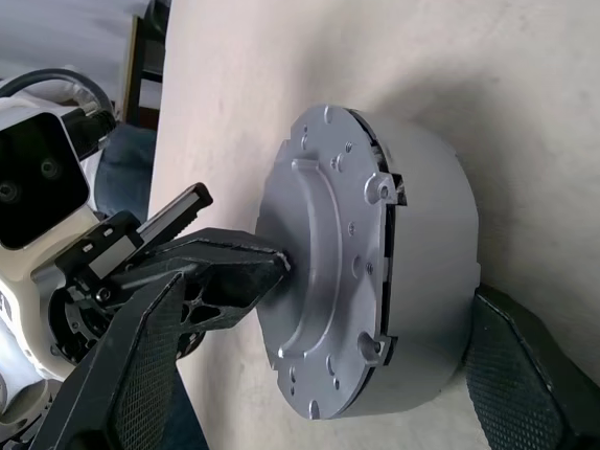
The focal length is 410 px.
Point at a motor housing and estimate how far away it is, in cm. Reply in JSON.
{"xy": [427, 266], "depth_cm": 8.5}
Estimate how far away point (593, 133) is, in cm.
8.1
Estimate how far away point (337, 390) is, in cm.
9.4
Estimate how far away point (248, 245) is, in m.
0.128
